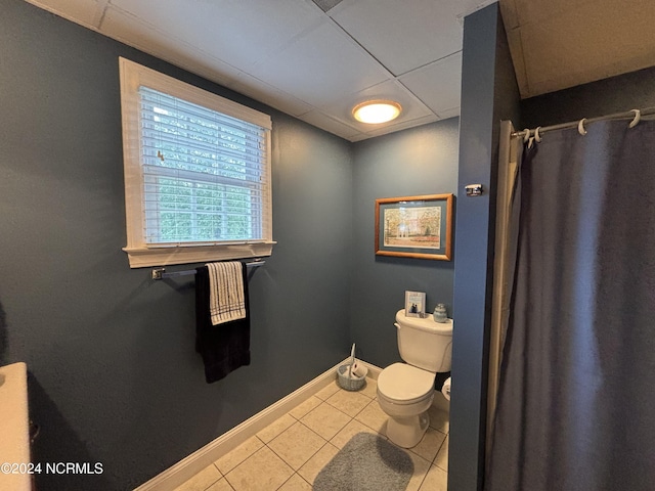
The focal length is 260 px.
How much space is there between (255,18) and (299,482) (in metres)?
2.33

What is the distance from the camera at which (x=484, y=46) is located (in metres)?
1.05

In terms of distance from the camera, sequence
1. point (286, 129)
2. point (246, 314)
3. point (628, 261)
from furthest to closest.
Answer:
1. point (286, 129)
2. point (246, 314)
3. point (628, 261)

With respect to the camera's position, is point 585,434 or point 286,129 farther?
point 286,129

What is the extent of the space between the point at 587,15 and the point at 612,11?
8cm

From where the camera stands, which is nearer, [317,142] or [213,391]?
[213,391]

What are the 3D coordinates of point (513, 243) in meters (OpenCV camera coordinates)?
(0.80, -0.01, 1.13)

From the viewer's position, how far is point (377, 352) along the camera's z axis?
2.46 m

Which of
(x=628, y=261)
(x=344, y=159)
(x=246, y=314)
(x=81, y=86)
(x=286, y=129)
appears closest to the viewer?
(x=628, y=261)

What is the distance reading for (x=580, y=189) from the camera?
1006mm

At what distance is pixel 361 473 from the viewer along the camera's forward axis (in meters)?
1.55

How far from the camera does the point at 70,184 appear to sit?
113cm

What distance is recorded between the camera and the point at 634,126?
3.03ft

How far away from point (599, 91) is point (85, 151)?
8.77 feet

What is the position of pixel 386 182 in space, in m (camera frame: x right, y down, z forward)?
(0.53, -0.56, 2.33)

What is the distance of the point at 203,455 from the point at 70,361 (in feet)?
3.11

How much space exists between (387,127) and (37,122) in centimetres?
207

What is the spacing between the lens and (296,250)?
82.0 inches

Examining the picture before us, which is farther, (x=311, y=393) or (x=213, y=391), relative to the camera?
(x=311, y=393)

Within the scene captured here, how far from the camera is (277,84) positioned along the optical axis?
1.57 m

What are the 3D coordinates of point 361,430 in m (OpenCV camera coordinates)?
(0.25, 1.33, 1.89)

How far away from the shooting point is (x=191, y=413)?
1.54 metres

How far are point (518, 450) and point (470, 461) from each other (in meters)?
0.20
